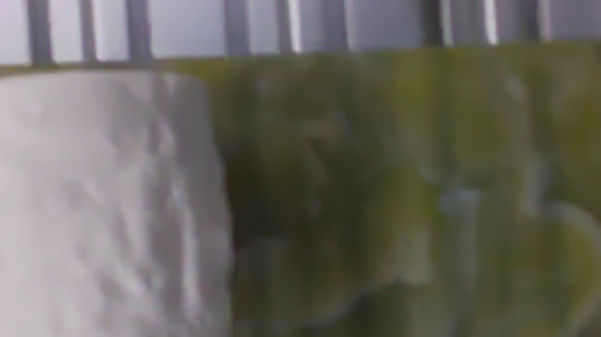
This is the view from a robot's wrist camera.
What depth does the camera see the point at 292,175 at? No need to be exact.
around 42 cm
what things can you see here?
a white, wrinkled roll-like object, a mottled green surface and a strip of grey and white vertical bands along the top.
Can you tell how far the roll at 74,255 is from the camera? No need to be exact.
around 30 cm
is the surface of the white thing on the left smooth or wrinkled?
it's wrinkled, with creases and dents mostly towards its right side.
Find the depth of the green marbled mat at 595,299. No need to be exact.
around 43 cm
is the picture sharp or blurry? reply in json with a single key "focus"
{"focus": "blurry"}
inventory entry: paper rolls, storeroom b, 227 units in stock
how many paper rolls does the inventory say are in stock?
227 units
